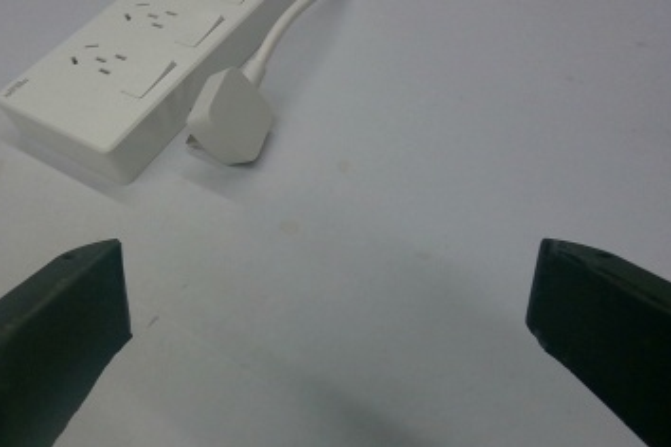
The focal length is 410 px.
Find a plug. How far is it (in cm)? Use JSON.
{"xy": [230, 118], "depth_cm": 18.7}
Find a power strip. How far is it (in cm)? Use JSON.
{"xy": [99, 103], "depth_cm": 20.5}
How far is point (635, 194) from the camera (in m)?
0.18
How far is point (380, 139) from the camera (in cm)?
20.9
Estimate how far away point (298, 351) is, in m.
0.16
